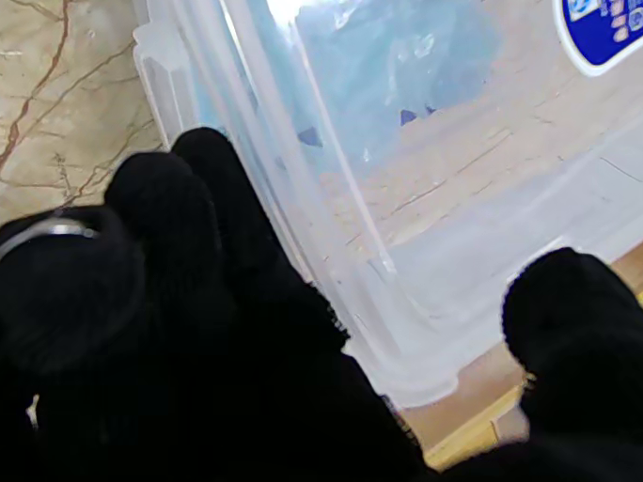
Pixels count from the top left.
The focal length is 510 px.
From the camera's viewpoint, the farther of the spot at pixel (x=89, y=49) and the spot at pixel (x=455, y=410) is the spot at pixel (x=455, y=410).
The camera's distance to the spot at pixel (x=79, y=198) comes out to 24.7cm.
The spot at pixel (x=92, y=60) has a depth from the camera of 20.5cm.
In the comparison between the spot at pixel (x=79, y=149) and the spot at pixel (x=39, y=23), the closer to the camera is the spot at pixel (x=39, y=23).
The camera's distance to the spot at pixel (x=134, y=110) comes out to 23.3cm.
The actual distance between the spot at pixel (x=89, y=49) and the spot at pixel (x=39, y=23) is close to 2.3cm.
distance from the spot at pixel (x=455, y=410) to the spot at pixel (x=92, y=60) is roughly 37.3cm
